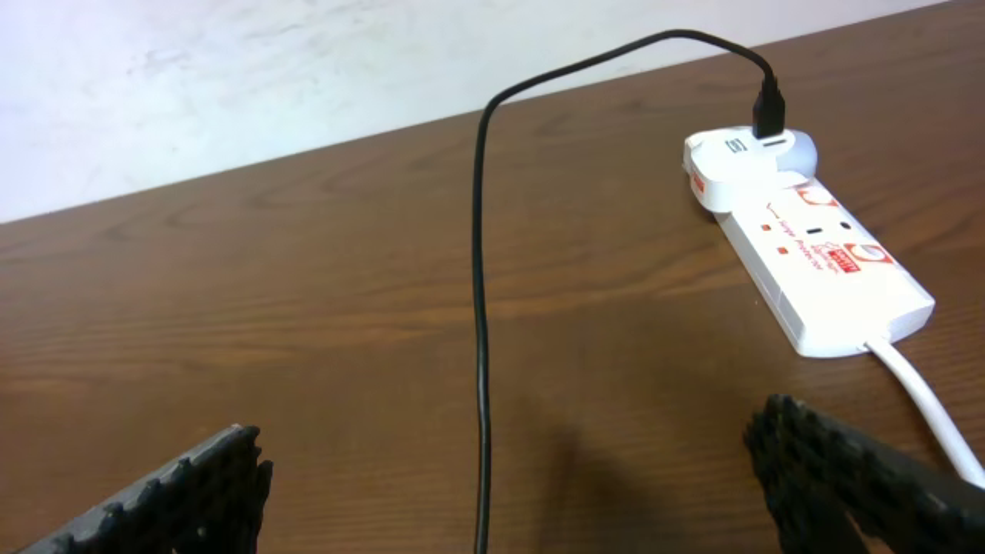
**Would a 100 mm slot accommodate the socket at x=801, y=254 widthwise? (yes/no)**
yes

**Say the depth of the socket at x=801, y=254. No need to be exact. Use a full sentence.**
The estimated depth of the socket at x=801, y=254 from the camera is 27 cm.

